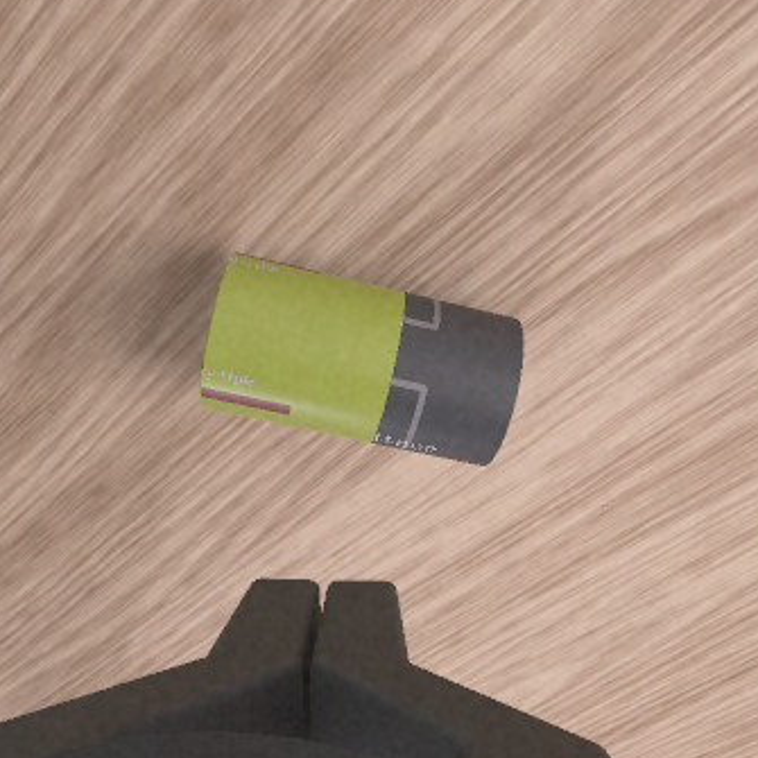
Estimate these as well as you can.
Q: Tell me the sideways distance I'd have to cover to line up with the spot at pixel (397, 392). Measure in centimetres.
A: The TCP must translate sideways to align with the spot at pixel (397, 392), by 0.8cm right.
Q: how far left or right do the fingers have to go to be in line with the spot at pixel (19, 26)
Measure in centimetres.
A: The left/right gap between the gripper fingers and the spot at pixel (19, 26) measures 6.2cm left.
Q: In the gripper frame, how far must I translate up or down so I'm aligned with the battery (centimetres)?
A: In end-effector coordinates, the vertical delta from the gripper's pointing axis to the battery is 2.5cm up.
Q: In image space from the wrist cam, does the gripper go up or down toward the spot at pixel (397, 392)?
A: In the gripper's camera frame, the direction toward the spot at pixel (397, 392) is up.
